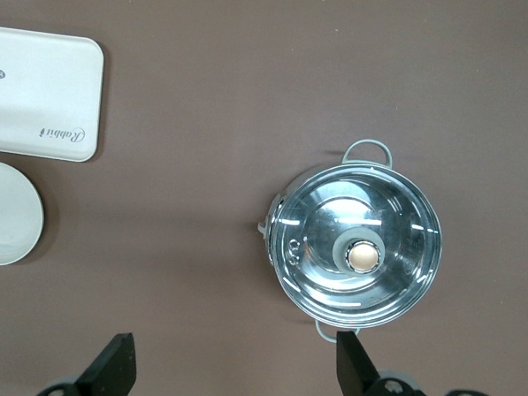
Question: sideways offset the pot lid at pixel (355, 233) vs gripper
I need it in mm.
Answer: Right: 142 mm.

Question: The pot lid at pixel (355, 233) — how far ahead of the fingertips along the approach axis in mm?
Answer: Approx. 290 mm.

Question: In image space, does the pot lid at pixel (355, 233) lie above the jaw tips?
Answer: Yes.

